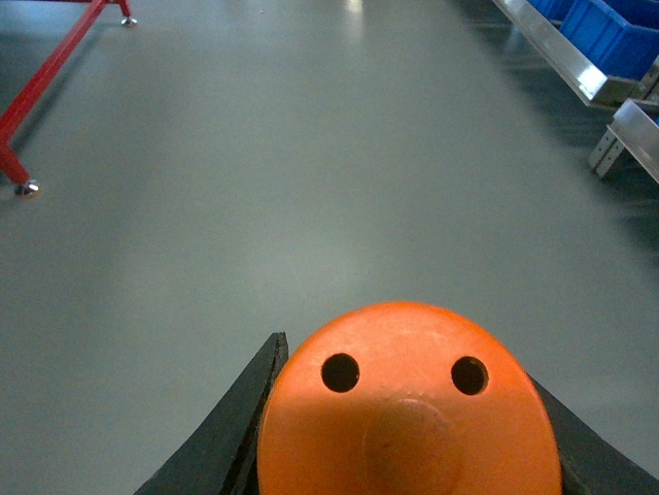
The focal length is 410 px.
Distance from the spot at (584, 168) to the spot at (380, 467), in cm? 198.5 centimeters
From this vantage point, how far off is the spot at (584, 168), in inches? 67.3 inches
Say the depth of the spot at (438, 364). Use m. 0.065 meters
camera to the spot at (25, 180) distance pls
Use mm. 1415 millimeters
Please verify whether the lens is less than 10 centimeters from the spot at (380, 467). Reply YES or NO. YES
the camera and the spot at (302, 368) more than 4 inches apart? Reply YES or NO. NO
